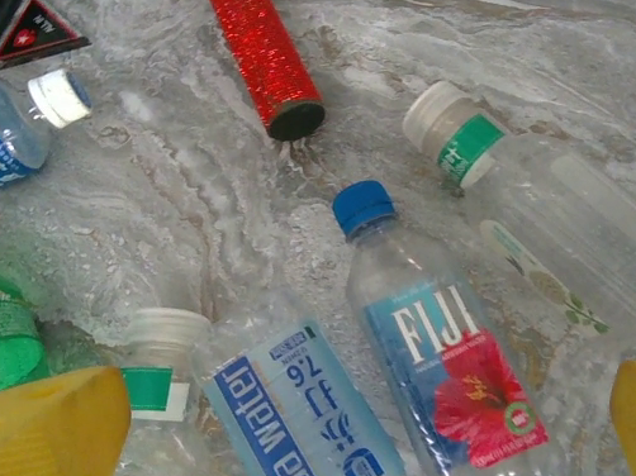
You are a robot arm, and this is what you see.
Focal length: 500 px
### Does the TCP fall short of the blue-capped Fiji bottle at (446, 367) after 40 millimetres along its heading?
Yes

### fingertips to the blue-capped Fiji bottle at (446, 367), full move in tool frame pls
Right by 34 millimetres, down by 81 millimetres and forward by 90 millimetres

